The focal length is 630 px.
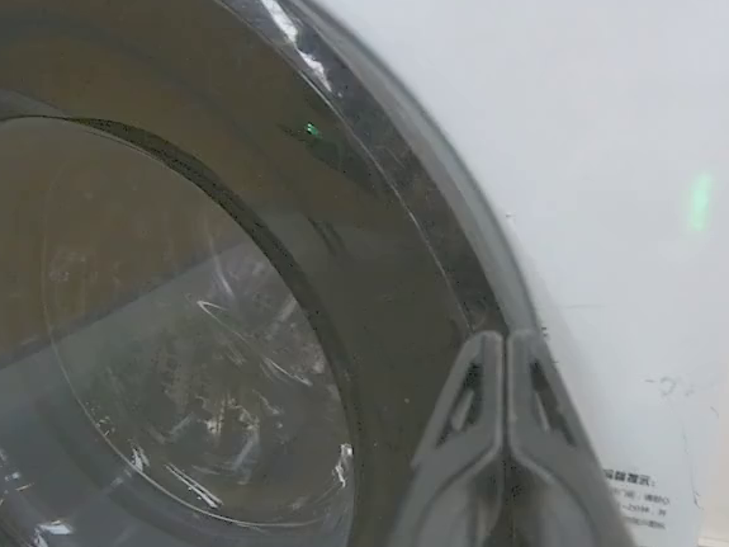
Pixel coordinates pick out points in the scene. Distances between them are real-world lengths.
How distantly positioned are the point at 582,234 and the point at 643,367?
0.06 meters

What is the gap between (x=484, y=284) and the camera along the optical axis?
0.21m

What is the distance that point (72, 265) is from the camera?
389 mm

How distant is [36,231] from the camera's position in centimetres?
38.4

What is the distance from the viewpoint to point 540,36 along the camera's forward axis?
0.22 metres

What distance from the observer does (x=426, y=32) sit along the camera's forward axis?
234 millimetres

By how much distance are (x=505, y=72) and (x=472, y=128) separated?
2.3 cm

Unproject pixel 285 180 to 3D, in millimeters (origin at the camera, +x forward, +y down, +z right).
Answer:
(236, -33, -27)

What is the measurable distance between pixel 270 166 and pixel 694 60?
151 mm

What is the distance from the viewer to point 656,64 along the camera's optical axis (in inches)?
7.84

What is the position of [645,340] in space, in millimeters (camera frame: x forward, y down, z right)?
(219, 25, 105)

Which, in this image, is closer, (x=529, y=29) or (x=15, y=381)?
(x=529, y=29)

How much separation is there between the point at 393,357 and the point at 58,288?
25.2cm

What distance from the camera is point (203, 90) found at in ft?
0.81

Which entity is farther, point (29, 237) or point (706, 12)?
point (29, 237)

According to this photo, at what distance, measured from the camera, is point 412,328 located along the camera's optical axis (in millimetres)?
223

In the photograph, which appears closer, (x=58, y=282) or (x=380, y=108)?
(x=380, y=108)

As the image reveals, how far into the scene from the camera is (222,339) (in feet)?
1.18

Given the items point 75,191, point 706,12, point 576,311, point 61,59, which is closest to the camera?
point 706,12

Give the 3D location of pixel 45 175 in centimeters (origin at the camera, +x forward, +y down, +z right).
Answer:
(36.2, -5.0, -16.2)

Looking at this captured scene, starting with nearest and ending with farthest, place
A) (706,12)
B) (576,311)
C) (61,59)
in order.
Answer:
(706,12) < (576,311) < (61,59)

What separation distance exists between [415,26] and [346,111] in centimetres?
4.9

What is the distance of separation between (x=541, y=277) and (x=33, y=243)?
29.6cm
